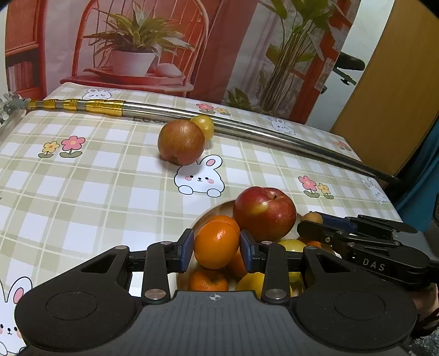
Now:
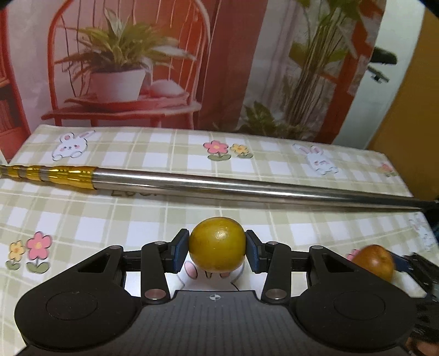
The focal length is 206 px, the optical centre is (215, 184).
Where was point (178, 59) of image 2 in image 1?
[181, 48]
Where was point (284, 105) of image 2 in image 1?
[259, 93]
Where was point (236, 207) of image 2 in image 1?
[217, 135]
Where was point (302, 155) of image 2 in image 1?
[268, 121]
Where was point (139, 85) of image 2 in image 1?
[148, 65]
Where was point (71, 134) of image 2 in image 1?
[96, 89]
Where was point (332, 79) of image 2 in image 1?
[300, 75]
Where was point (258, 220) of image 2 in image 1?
[232, 144]
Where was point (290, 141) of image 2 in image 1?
[261, 114]
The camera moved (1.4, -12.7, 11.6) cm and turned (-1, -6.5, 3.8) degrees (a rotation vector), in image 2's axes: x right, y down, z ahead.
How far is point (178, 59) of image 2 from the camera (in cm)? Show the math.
Same point in image 1: (181, 48)
Lens distortion: too large to triangulate
Depth by eye ≈ 40.6 cm
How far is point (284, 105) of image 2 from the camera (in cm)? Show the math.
Same point in image 1: (259, 93)
Lens distortion: too large to triangulate
Depth by eye ≈ 54.3 cm
